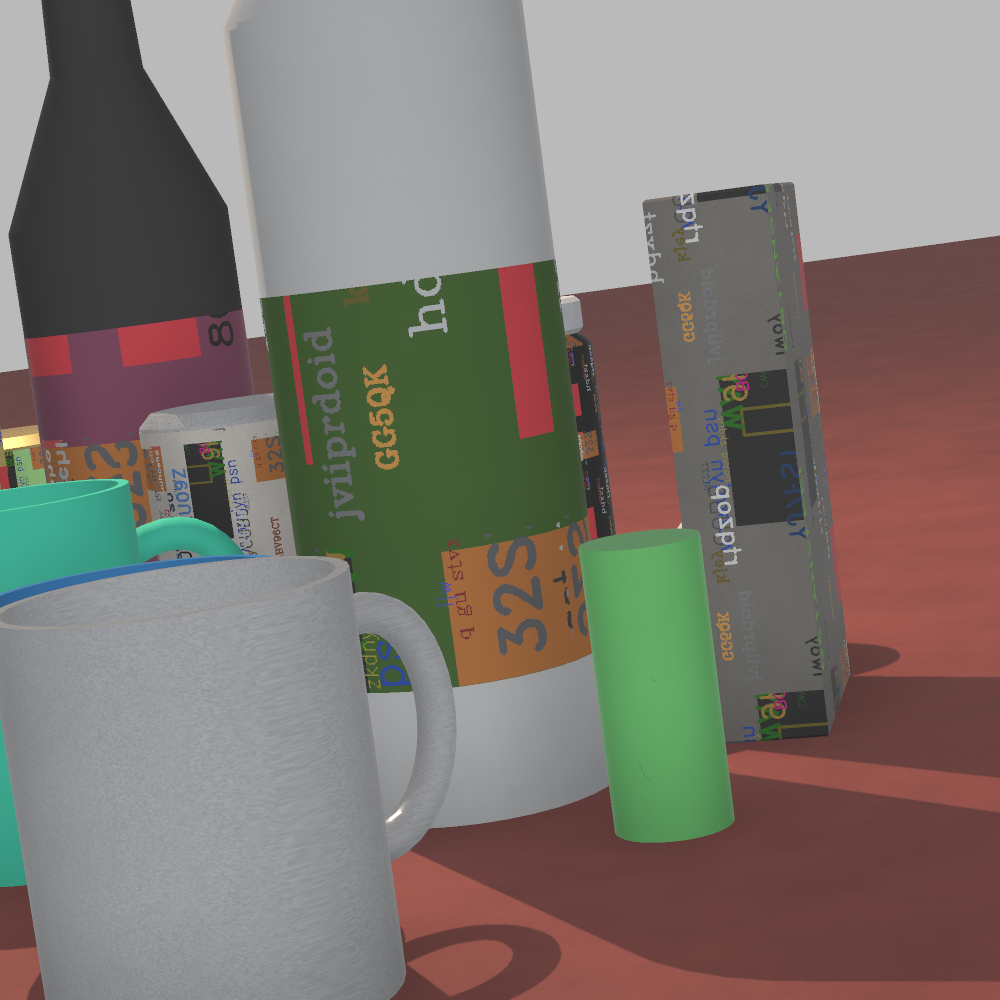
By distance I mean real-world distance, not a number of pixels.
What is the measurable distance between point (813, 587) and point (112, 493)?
0.213 meters

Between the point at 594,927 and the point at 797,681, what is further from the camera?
the point at 797,681

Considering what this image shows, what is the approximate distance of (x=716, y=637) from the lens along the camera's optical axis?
27.38 inches

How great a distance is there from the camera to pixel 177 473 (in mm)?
703

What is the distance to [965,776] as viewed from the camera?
626 mm

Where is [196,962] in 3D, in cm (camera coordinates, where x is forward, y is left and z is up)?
(47.6, 6.4, -9.7)

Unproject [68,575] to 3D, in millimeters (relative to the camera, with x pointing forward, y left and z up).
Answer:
(639, 122, -21)

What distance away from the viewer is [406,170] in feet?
2.043

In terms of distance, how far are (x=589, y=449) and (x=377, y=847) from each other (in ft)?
1.462

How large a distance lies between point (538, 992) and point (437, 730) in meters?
0.084

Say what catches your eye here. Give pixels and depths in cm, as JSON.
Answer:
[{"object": "cylinder", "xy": [657, 685], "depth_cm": 59.5}, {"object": "mug", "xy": [215, 781], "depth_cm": 47.3}]

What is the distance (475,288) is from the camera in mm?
631

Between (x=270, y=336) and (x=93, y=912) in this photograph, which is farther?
(x=270, y=336)

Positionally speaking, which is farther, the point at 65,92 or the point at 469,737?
the point at 65,92

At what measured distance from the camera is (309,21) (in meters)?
0.620

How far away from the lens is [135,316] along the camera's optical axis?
75.3cm

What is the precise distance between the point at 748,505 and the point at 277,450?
0.146 metres

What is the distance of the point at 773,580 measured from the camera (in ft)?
2.260
